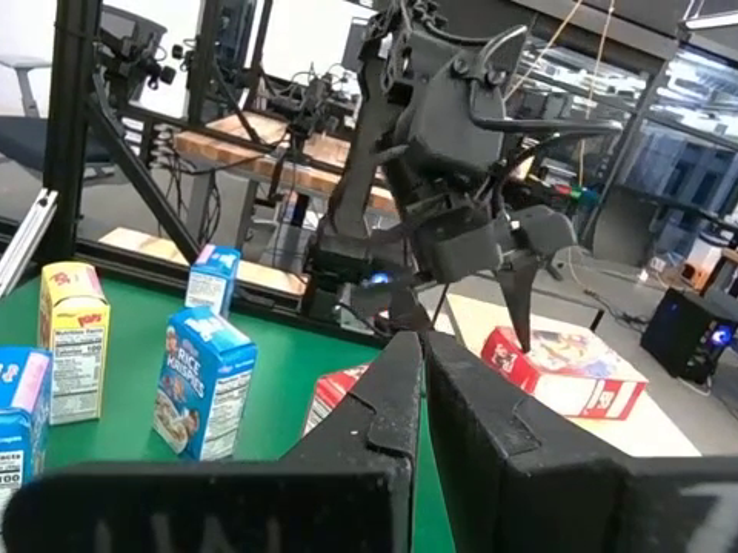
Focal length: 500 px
Is the surface at <191, 206> out past 91 cm from the camera? Yes or no?
yes
Now determine: the surface at <311, 29> or the surface at <442, 278>, which is farther from the camera?
the surface at <311, 29>
Tell me how far into the scene the surface at <638, 33> sits, measured from the camera.
429 cm
What's the camera depth reading for the surface at <137, 180>?
65 cm
Can you measure the surface at <432, 122> to the surface at <311, 29>?
361 cm
Tell me the depth offset from the surface at <432, 122> to the surface at <186, 205>.
155 cm
What is the distance between the surface at <638, 33> and the surface at <191, 206>, measured point to point?
435 cm
how far the surface at <442, 278> from the surface at <186, 205>
170 cm
